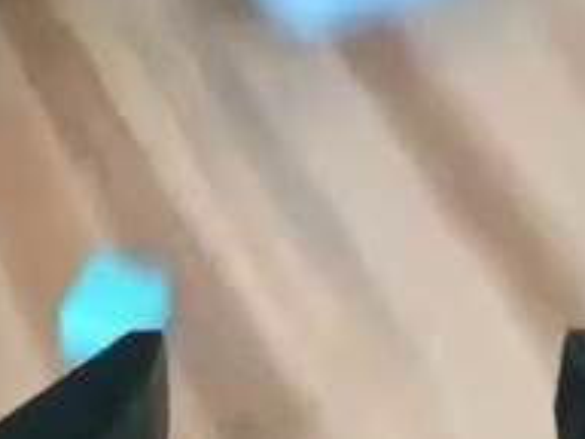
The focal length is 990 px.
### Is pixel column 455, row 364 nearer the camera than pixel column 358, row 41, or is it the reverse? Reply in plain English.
Pixel column 455, row 364 and pixel column 358, row 41 differ in depth, and the closer of them is pixel column 455, row 364.

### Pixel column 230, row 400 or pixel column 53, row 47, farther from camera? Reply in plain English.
Depth comparison of pixel column 230, row 400 and pixel column 53, row 47: the farther is pixel column 53, row 47.

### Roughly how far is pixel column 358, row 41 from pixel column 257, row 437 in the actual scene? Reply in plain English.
From pixel column 358, row 41 to pixel column 257, row 437 it is 19.6 centimeters.

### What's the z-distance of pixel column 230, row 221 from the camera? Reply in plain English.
The camera is separated from pixel column 230, row 221 by 40.9 centimeters.

